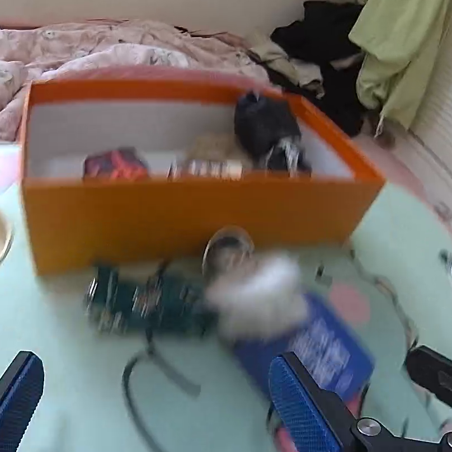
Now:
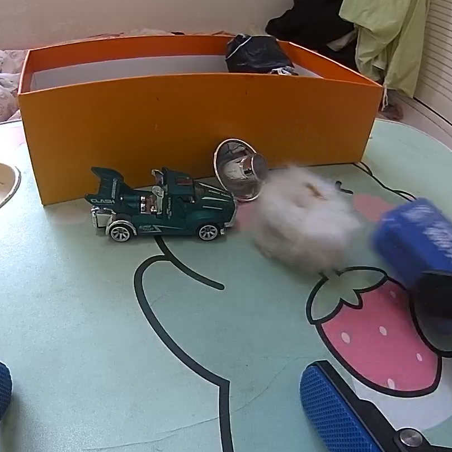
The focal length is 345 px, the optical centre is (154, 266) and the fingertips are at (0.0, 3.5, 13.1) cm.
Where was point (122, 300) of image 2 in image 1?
[110, 394]
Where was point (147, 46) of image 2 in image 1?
[155, 91]
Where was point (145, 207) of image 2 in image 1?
[137, 302]
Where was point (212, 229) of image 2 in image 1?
[196, 329]
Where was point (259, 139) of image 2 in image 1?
[252, 226]
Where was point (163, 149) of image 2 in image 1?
[160, 238]
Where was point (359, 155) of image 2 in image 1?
[346, 236]
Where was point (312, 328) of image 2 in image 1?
[268, 437]
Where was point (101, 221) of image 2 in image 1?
[94, 312]
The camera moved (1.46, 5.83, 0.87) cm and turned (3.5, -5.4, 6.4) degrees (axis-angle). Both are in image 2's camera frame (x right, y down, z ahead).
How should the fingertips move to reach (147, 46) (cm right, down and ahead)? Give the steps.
Same point in image 1: (155, 91)
Lens distortion: too large to triangulate
Estimated depth: about 24.1 cm
Right of the camera: about -0.5 cm
Down from the camera: about -18.0 cm
From the fingertips = (right, down, depth) - fingertips = (-0.5, -18.0, 24.1) - (0.0, 3.5, 13.1) = (-0.5, -21.5, 11.0) cm
Between the fingers? no
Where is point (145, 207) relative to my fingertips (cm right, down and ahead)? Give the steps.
Same point in image 1: (137, 302)
Lens distortion: small
Without the rotation = (137, 302) rotated by (-3.5, 5.4, -6.4) degrees = (175, 323)
Disparity in y = 323 - 207 = 116 px
Pixels from centre = 323 - 266 = 57 px
Depth = (focal length * move down - pixels from centre * move ahead) / disparity = (345 * 5.83 - 57 * 0.87) / 116 = (2011.35 - 49.59) / 116 = 1961.76 / 116 = 16.9 cm
Right of the camera = (x - centre x) * depth / focal length = (145 - 154) * 16.9 / 345 = -0.4 cm
Down from the camera = (y - centre y) * depth / focal length = (207 - 266) * 16.9 / 345 = -2.9 cm
From the fingertips = (right, down, depth) - fingertips = (-0.4, -2.9, 16.9) - (0.0, 3.5, 13.1) = (-0.4, -6.4, 3.8) cm
Between the fingers? no
